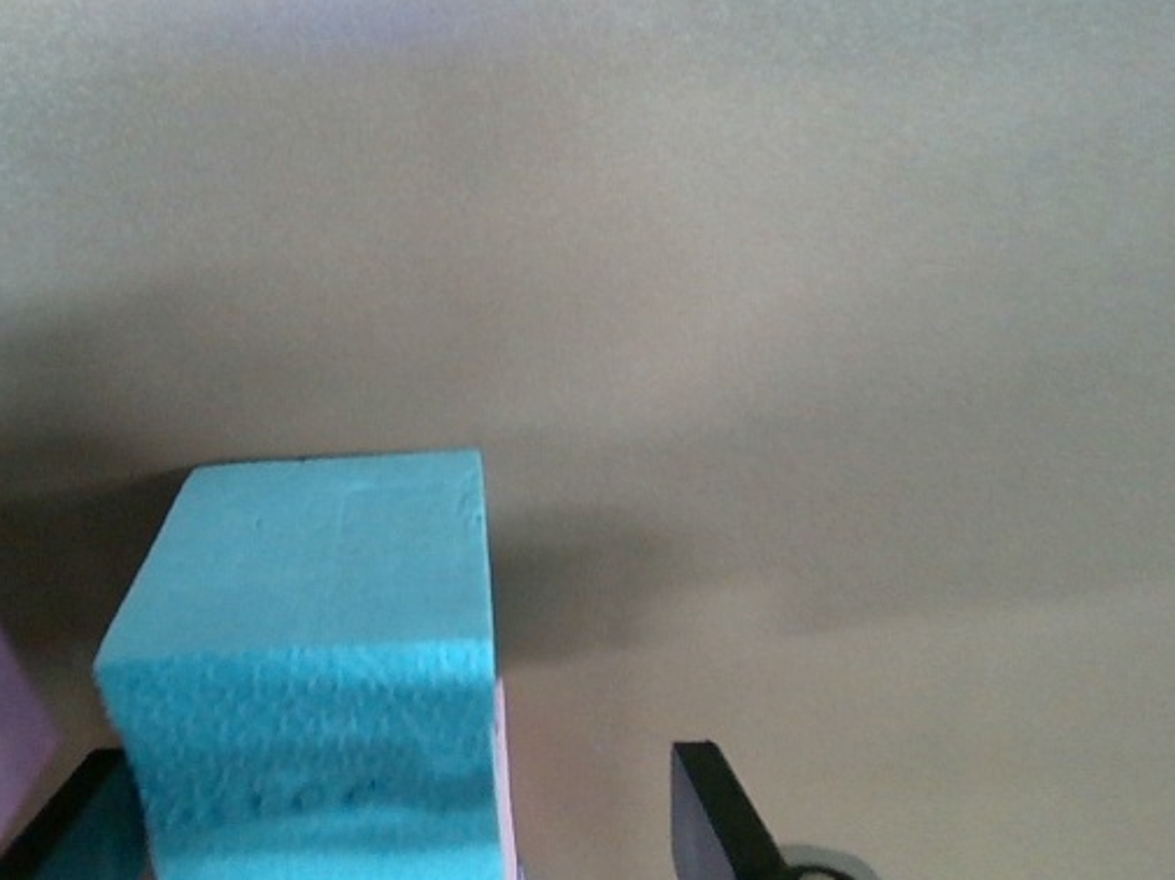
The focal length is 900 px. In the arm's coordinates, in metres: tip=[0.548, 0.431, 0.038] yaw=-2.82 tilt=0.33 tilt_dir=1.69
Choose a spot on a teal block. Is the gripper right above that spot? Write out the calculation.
Teal block: at (312, 683)
Going straight down, the gripper lands at: (409, 757)
Error right in the image ≈ -0.011 m
Error up in the image ≈ 0.032 m
Image right, in the arm's axes = (cos(yaw), sin(yaw)) = (cos(-2.82), sin(-2.82)) = (-0.949, -0.316)
Image up, in the arm's axes = (-sin(yaw), cos(yaw)) = (0.316, -0.949)
Move = error right * image right + error up * image up = -0.011 * (-0.949, -0.316) + 0.032 * (0.316, -0.949) = (0.021, -0.027) m
New position = tip + move = (0.548, 0.431) + (0.021, -0.027) = (0.569, 0.404) m
Length of the move = sqrt(0.021^2 + (-0.027)^2) = 0.034 m
Lined up (within 0.02 m)? 0.034 >= 0.02, so no
